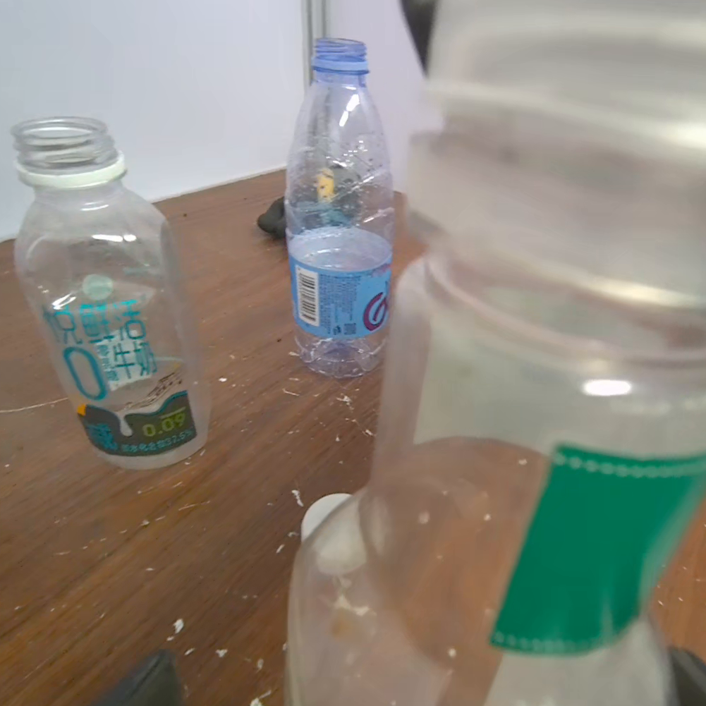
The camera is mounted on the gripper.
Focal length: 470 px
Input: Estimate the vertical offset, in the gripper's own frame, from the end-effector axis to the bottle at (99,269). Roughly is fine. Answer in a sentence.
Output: For the arm to point straight at the bottle at (99,269), its up/down shift in the tool frame is 4 cm up.
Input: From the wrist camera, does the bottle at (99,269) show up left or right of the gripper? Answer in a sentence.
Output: Relative to my fingers, the bottle at (99,269) is on my left.
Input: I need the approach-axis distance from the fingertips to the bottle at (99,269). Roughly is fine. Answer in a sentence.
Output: Measured along the approach axis, the fingertips are short of the bottle at (99,269) by 15 cm.
